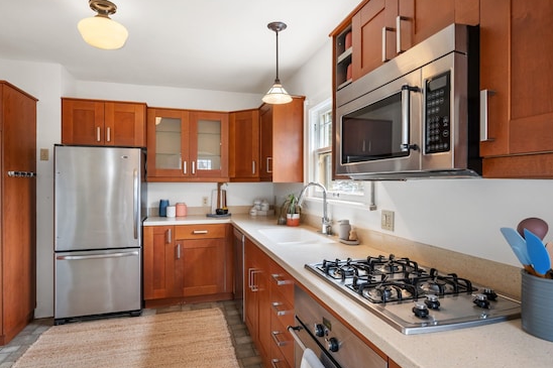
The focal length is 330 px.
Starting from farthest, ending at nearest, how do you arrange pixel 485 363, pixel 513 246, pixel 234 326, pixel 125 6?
pixel 234 326
pixel 125 6
pixel 513 246
pixel 485 363

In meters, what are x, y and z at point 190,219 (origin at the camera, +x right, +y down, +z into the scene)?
(-0.93, 0.38, 3.65)

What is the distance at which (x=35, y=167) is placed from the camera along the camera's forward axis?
10.6 feet

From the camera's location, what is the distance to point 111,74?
11.6 feet

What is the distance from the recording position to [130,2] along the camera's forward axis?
2.13 meters

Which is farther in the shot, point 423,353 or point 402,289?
point 402,289

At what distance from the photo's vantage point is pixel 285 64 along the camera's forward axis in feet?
10.6

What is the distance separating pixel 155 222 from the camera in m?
3.40

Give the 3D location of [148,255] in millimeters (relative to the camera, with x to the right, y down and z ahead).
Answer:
(-1268, 714, 3350)

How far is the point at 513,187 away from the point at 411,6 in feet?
2.49

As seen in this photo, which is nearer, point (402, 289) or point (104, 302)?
point (402, 289)

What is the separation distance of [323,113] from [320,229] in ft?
3.35

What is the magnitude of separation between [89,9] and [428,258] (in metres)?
2.57

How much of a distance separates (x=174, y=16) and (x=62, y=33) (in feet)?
3.26

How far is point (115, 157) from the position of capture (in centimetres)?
314

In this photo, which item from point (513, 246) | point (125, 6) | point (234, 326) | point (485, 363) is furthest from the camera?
point (234, 326)

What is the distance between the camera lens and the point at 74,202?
10.0ft

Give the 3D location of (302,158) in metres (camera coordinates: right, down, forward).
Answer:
(0.25, -0.24, 3.21)

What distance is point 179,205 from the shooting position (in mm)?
3890

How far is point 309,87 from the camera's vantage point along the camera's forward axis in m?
3.10

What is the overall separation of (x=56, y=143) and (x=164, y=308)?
76.4 inches

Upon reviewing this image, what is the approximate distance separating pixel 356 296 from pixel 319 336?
25 cm

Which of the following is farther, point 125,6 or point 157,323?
point 157,323
